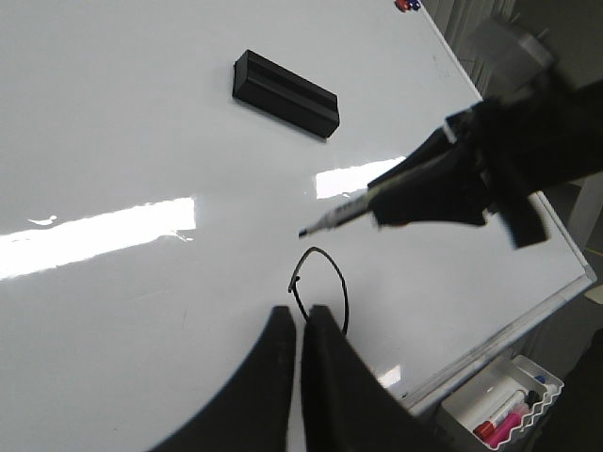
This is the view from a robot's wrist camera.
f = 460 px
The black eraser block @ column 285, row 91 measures 5cm across.
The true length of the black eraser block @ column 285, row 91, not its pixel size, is 13cm.
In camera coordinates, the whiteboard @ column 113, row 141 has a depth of 36cm.
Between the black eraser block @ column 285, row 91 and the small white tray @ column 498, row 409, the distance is 53cm.
